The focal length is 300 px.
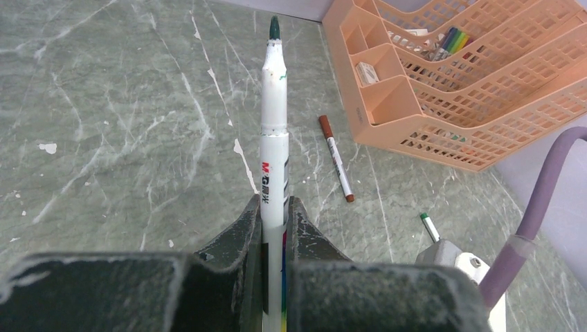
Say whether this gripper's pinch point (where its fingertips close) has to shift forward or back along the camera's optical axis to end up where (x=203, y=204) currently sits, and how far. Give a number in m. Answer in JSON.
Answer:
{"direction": "forward", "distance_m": 0.151}

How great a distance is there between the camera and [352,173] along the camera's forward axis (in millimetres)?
430

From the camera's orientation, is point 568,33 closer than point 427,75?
Yes

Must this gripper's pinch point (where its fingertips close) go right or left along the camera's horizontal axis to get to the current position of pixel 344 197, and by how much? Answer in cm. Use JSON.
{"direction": "right", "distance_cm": 7.5}

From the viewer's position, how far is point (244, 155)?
35.6 cm

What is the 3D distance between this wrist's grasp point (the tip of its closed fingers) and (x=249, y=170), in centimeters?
20.5

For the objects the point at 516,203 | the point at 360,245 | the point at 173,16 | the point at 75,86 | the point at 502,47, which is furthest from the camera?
the point at 516,203

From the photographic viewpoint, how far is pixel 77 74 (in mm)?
310

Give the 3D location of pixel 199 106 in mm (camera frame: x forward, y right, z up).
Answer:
(362, -114, 74)

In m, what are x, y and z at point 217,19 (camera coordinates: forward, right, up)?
(0.470, -0.119, 0.234)

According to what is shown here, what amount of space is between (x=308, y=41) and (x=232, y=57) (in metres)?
0.190

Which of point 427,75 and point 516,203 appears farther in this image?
point 516,203

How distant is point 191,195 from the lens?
0.300m

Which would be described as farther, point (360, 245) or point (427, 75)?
point (427, 75)

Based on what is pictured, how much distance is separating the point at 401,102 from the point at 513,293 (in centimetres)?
34.5

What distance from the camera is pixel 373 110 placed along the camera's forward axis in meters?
0.530

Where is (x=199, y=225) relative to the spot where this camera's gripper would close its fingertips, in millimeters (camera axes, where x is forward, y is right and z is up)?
(138, -84, -38)

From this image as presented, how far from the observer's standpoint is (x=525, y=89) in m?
0.520

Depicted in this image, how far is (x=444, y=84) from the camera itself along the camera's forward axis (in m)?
0.604

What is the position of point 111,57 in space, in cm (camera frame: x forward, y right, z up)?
(34.0, -20.9, 12.7)

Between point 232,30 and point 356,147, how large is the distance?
0.891 feet

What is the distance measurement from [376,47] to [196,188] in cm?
39.7

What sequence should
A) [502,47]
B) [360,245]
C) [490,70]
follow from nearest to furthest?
[360,245], [502,47], [490,70]

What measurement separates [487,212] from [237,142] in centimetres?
48.1

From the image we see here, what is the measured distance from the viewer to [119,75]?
33.3cm

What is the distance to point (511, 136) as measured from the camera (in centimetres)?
50.5

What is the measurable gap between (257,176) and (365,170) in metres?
0.178
